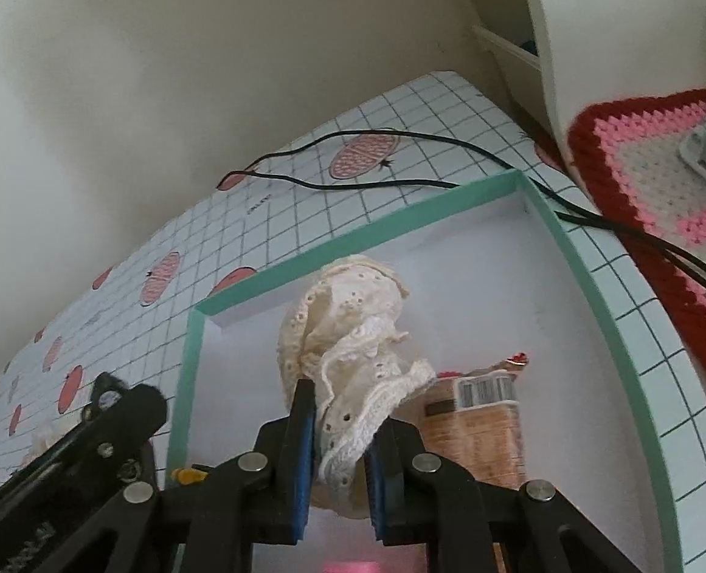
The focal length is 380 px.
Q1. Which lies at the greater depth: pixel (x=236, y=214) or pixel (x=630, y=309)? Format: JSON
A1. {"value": "pixel (x=236, y=214)"}

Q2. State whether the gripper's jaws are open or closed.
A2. Closed on some fabric

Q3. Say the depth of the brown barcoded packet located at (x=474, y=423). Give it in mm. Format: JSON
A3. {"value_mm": 125}

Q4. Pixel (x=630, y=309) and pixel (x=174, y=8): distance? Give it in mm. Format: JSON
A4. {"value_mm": 508}

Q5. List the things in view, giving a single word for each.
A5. gripper, fabric, box, packet, cables, table, wall, crochet

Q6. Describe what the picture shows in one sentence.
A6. A black gripper holds a bunched piece of cream eyelet fabric over a white box with a green rim, which also has a brown packet in it and sits on a surface with a grid and red fruit pattern.

